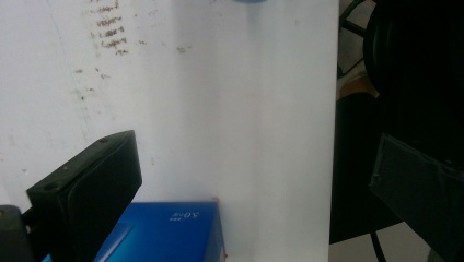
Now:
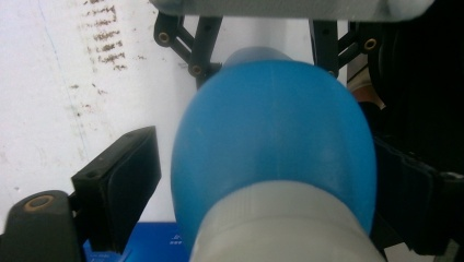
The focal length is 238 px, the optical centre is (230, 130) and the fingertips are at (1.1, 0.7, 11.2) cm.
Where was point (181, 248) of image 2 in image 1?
[180, 224]
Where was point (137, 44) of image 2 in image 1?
[138, 29]
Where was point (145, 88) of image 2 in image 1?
[145, 73]
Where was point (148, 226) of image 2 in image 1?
[145, 206]
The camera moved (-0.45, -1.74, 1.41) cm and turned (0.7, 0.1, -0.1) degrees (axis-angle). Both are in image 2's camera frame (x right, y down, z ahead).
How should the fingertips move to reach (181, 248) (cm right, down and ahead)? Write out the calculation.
In image 1: (180, 224)
Lens distortion: small
Without the rotation = (180, 224) rotated by (-0.7, -0.1, 0.1) degrees = (179, 227)
Shift in y = 227 − 248 = -21 px
Pixels from centre = 227 − 130 = 97 px
Depth = (focal length × move down − pixels from centre × move ahead) / shift = (238 × (-1.74) − 97 × 1.41) / (-21) = (-414.12 − 136.77) / (-21) = -550.89 / (-21) = 26.2 cm
Right of the camera ≈ -5.5 cm
Down from the camera ≈ 13.1 cm
Offset = (right, down, depth) − fingertips = (-5.5, 13.1, 26.2) − (1.1, 0.7, 11.2) = (-6.6, 12.4, 15.0) cm
Between the fingers? no
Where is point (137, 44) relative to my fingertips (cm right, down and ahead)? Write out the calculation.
In image 1: (138, 29)
Lens distortion: small
Without the rotation = (138, 29) rotated by (-0.7, -0.1, 0.1) degrees = (138, 32)
Shift in y = 32 − 44 = -12 px
Pixels from centre = 32 − 130 = -98 px
Depth = (focal length × move down − pixels from centre × move ahead) / shift = (238 × (-1.74) − (-98) × 1.41) / (-12) = (-414.12 − (-138.18)) / (-12) = -275.94 / (-12) = 23.0 cm
Right of the camera ≈ -9.1 cm
Down from the camera ≈ -8.5 cm
Offset = (right, down, depth) − fingertips = (-9.1, -8.5, 23.0) − (1.1, 0.7, 11.2) = (-10.2, -9.2, 11.8) cm
Between the fingers? no
